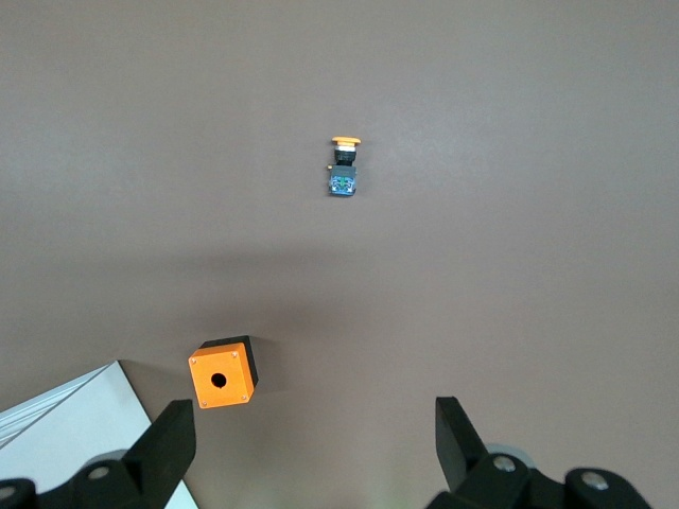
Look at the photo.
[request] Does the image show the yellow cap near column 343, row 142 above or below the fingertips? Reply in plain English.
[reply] In the image, the yellow cap near column 343, row 142 is above the fingertips.
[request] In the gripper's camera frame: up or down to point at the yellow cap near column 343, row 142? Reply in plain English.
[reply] Looks like up.
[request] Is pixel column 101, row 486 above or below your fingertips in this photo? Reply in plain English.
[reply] Pixel column 101, row 486 appears below the fingertips in the photo.
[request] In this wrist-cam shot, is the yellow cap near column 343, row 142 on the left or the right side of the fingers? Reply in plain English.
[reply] It's right for the yellow cap near column 343, row 142.
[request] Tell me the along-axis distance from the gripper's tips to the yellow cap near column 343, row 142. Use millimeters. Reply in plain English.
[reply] 406 mm in the pointing direction.
